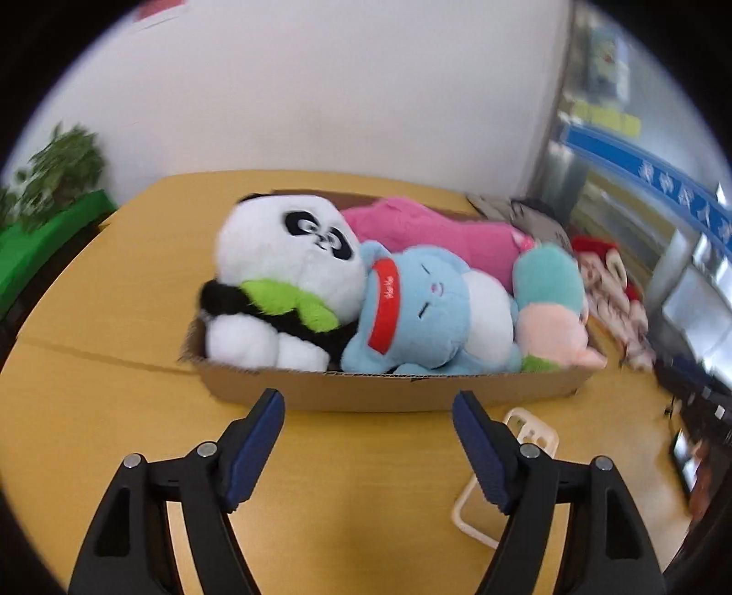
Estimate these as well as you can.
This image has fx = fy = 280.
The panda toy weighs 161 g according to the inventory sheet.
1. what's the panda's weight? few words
161 g
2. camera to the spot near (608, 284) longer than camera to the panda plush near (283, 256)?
Yep.
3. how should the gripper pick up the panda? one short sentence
Squeeze it gently around the body and lift straight up so the neighbouring toys aren't dragged along.
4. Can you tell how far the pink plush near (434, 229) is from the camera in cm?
About 35.4 centimetres.
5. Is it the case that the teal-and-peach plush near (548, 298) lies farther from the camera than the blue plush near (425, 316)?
Yep.
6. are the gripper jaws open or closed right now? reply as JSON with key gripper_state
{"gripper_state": "open"}
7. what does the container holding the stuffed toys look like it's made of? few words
brown cardboard
